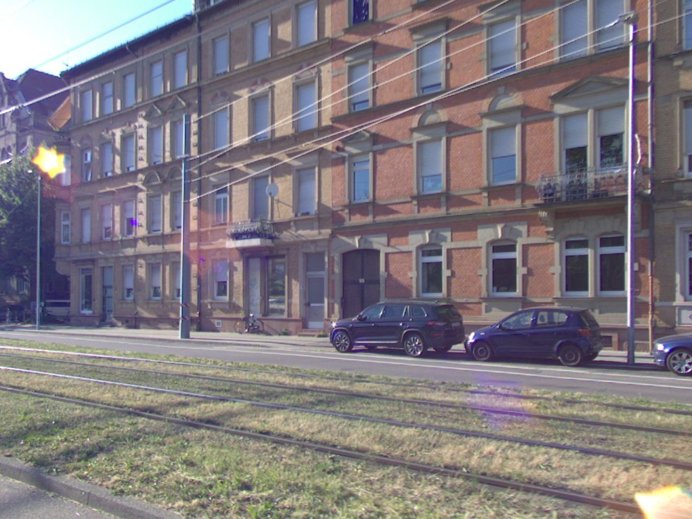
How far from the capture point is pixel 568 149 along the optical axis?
22.2 meters

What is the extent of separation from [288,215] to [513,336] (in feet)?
44.4

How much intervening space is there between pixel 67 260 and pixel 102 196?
221 inches

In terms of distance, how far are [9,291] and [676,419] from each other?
6536 centimetres

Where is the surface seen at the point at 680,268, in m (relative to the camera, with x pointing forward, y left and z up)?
(20.05, -9.67, -0.29)

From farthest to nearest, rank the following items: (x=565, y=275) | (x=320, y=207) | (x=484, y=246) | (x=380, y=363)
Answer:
1. (x=320, y=207)
2. (x=484, y=246)
3. (x=565, y=275)
4. (x=380, y=363)

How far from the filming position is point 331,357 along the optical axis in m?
20.8

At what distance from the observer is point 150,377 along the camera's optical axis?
38.2ft

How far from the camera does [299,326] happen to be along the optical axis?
1109 inches

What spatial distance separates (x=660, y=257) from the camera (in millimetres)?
20370

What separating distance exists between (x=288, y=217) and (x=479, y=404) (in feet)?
68.8

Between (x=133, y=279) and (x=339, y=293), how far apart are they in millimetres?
14443

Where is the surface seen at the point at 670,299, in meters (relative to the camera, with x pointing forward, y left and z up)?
(20.14, -9.44, -1.17)

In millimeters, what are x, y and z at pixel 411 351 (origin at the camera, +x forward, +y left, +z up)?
(19879, -1965, -2729)

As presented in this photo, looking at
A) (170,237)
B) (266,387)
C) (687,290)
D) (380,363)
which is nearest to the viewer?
(266,387)

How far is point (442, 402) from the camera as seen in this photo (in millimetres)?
8910

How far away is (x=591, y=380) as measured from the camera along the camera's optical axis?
1488 centimetres

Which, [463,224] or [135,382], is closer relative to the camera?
[135,382]

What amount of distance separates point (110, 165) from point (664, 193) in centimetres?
2935

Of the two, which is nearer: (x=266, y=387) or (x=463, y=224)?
(x=266, y=387)

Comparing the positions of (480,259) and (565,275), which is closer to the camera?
(565,275)

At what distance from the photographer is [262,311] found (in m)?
29.7

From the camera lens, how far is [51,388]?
953cm
